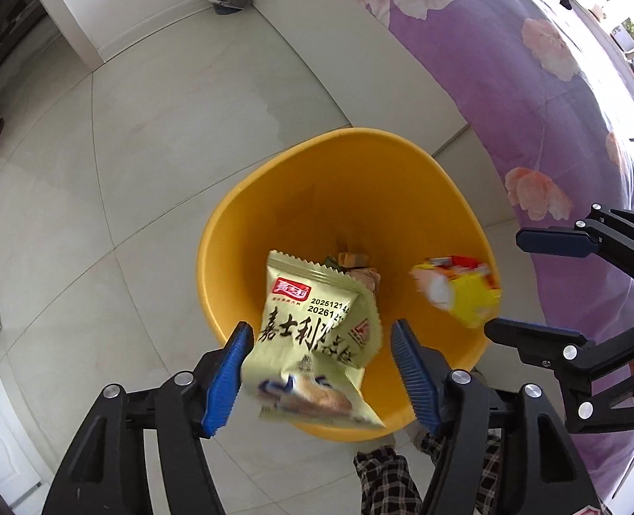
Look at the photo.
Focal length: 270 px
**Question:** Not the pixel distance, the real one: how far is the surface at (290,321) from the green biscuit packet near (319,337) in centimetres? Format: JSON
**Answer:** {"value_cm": 1.3}

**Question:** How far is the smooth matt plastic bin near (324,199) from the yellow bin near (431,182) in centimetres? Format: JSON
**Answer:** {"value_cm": 13.3}

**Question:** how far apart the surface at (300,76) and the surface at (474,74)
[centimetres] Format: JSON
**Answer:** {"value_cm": 55.3}

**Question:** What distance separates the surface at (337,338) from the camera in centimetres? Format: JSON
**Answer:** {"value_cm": 11.2}

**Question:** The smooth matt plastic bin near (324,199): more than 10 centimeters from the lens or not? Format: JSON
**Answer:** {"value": true}

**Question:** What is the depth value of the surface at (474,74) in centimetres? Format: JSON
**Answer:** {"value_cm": 17.9}

